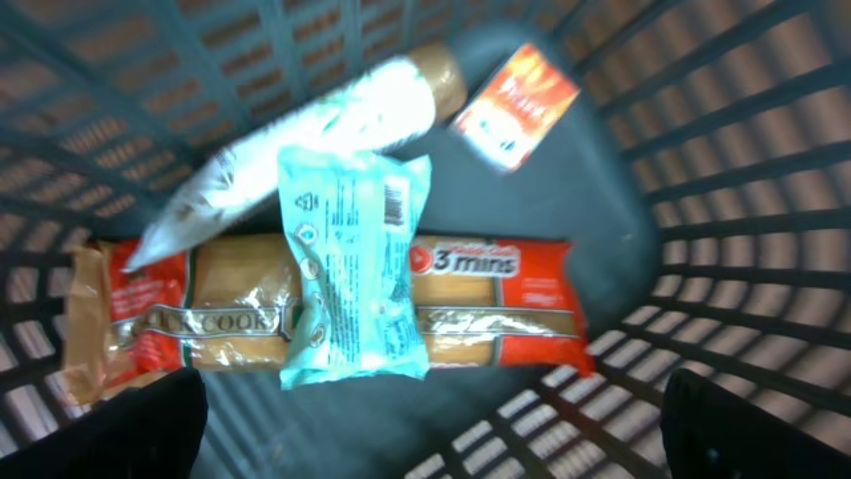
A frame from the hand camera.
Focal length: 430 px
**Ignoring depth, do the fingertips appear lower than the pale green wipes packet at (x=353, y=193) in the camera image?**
Yes.

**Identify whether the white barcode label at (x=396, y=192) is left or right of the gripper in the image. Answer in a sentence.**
Measured against the claw, the white barcode label at (x=396, y=192) lies left.

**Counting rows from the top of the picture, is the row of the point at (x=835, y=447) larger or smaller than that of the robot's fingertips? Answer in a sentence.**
The row number is larger for the point at (x=835, y=447).

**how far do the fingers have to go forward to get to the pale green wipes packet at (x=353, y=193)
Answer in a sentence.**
The along-axis distance from the fingertips to the pale green wipes packet at (x=353, y=193) works out to 13.5 cm.

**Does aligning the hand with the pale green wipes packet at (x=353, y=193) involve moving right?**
no

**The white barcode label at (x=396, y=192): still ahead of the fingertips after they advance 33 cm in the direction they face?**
no

